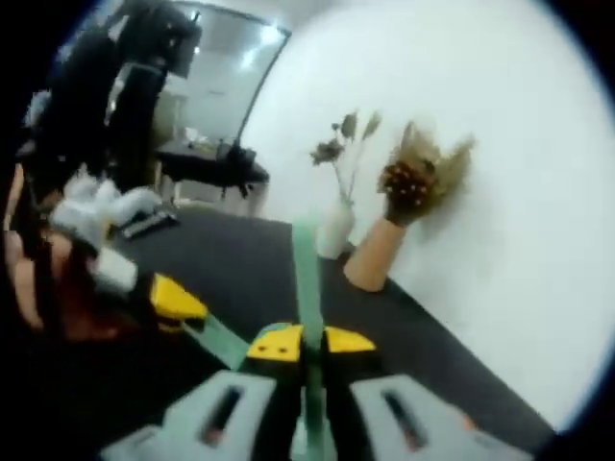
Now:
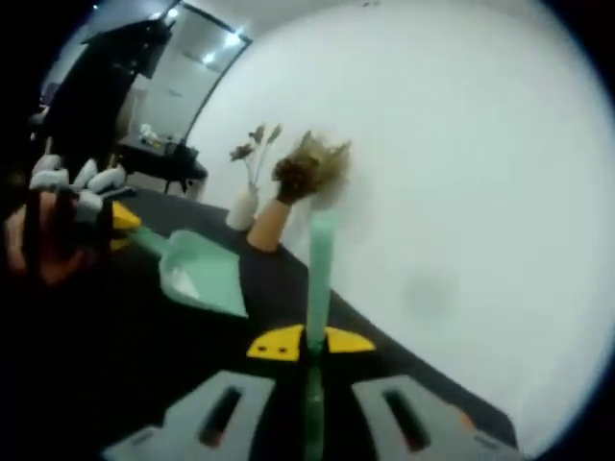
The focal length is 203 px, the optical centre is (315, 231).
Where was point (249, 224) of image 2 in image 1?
[343, 250]
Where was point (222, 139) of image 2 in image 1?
[282, 137]
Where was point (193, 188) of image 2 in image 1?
[254, 193]
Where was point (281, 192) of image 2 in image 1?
[391, 209]
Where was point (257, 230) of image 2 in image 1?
[358, 260]
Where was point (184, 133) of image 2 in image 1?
[235, 133]
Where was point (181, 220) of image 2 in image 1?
[248, 255]
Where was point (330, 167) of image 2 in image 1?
[453, 173]
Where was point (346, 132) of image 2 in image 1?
[452, 123]
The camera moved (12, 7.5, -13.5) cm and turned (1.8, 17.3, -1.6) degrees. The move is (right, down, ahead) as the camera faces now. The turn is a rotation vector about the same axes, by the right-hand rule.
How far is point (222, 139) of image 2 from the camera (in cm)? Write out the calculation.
In image 1: (282, 137)
Lens distortion: too large to triangulate
Estimated depth ≈ 112.1 cm
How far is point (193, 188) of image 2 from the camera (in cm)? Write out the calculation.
In image 1: (254, 193)
Lens distortion: too large to triangulate
Estimated depth ≈ 120.2 cm
